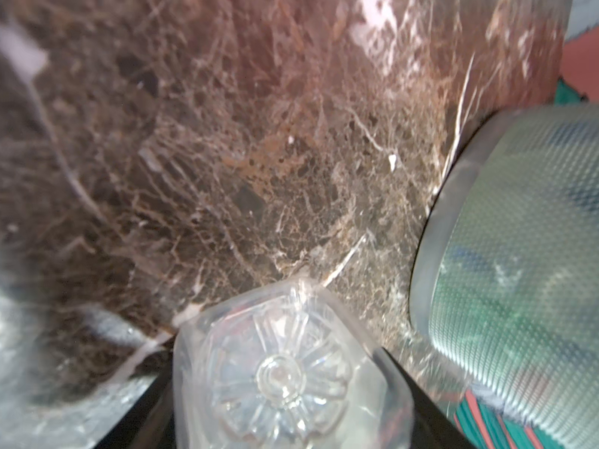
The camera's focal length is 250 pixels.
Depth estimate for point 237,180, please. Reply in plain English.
The distance between the lens and point 237,180 is 8.6 centimetres.
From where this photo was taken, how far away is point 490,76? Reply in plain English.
Point 490,76 appears at a camera distance of 18.2 centimetres.
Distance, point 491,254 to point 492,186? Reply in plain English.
Point 491,254 and point 492,186 sit about 4.0 centimetres from each other.
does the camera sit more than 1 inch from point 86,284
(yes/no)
yes
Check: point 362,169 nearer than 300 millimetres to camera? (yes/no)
yes
